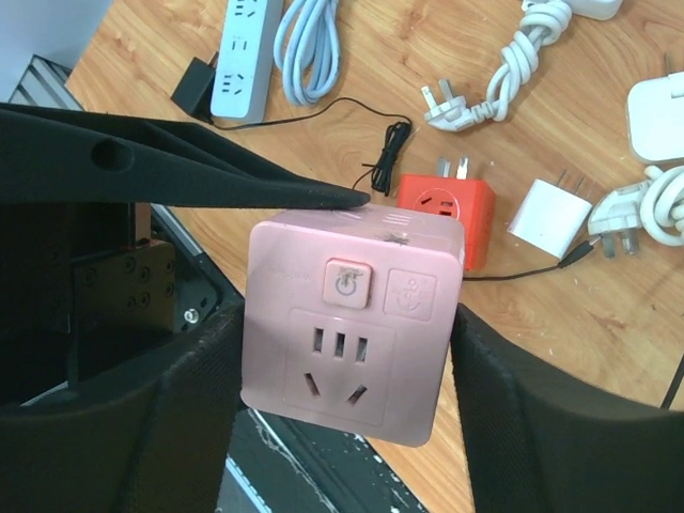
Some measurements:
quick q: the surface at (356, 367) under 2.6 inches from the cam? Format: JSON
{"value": false}
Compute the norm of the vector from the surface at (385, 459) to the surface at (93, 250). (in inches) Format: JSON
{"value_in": 11.8}
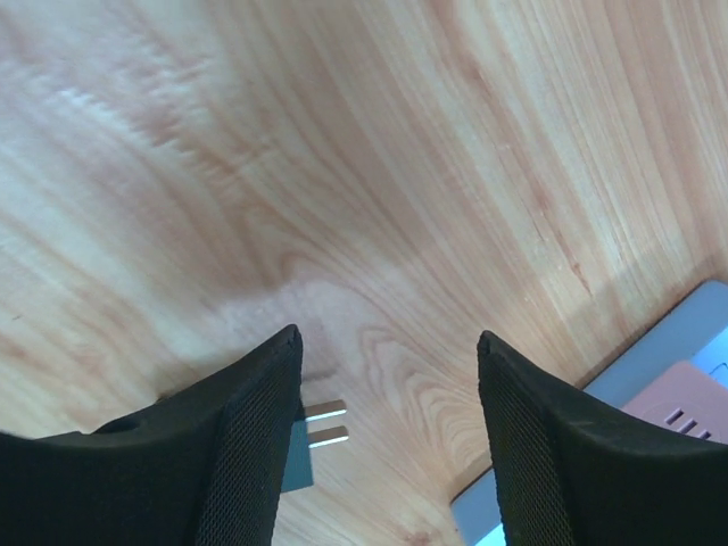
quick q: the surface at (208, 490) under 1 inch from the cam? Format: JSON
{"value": false}
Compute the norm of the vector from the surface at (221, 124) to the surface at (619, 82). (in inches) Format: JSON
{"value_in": 5.4}
